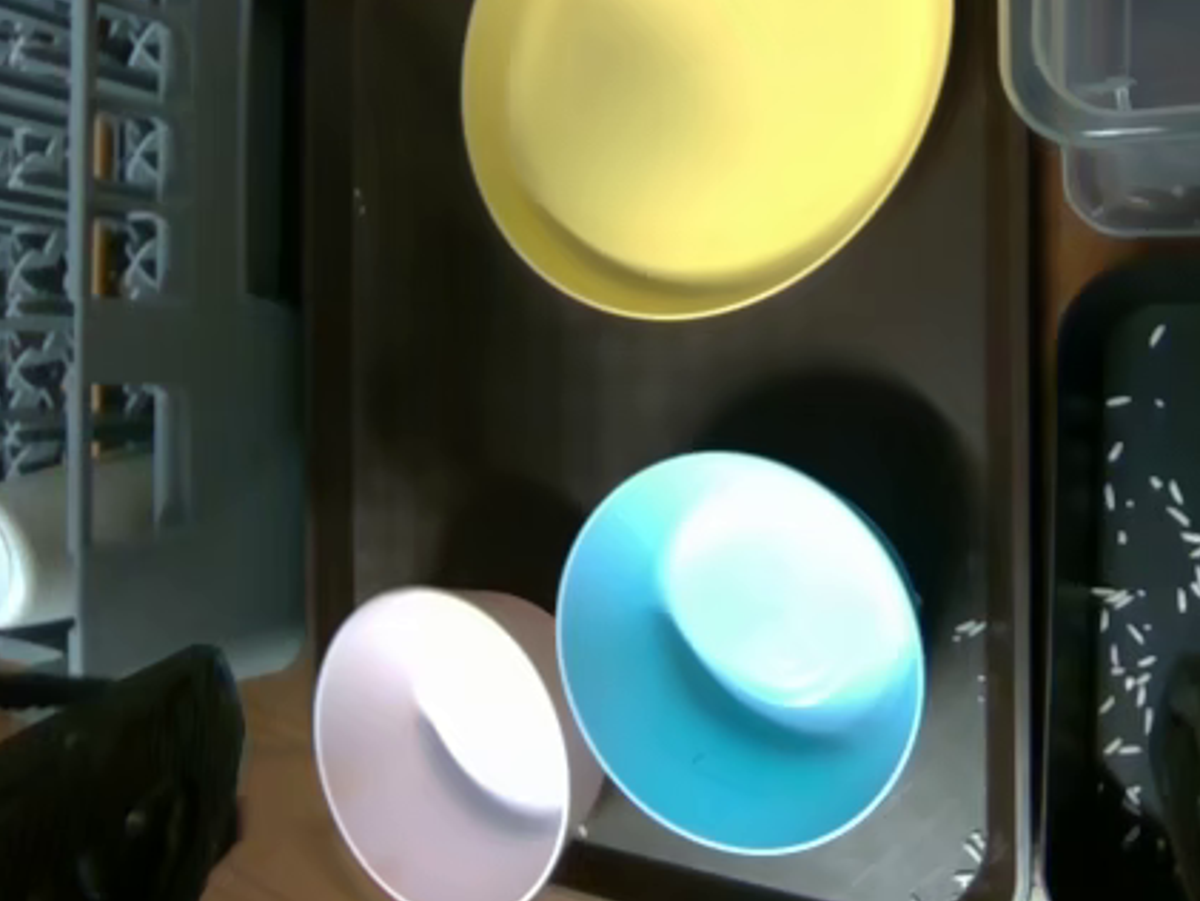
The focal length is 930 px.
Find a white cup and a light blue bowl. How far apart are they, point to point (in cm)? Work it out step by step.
White cup: pixel (460, 779), depth ≈ 38.0 cm
Light blue bowl: pixel (739, 634), depth ≈ 32.4 cm
Difference in the image plane ≈ 13.5 cm
Depth difference = 38.0 − 32.4 = 5.6 cm
Straight-line distance = √(difference in the image plane² + depth difference²) = √(13.5² + 5.6²) = 14.6 cm
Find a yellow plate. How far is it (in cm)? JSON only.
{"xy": [708, 41], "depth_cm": 32.9}
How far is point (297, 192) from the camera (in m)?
0.422
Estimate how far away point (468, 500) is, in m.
0.382
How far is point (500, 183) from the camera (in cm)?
35.4
